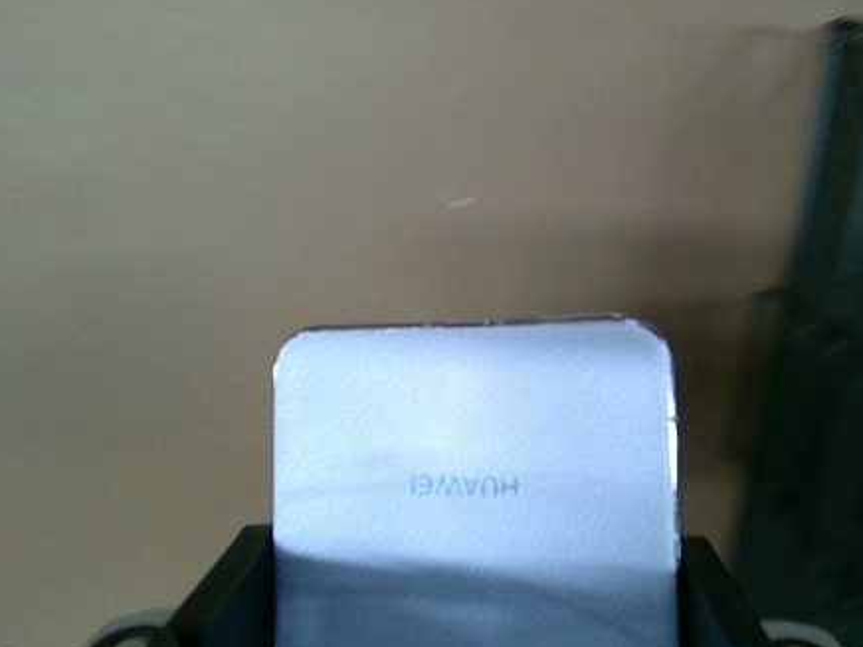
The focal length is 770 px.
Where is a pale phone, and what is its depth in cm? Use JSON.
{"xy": [479, 523], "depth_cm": 13.8}
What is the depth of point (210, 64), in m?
0.349
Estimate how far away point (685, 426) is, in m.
0.400
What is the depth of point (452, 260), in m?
0.374
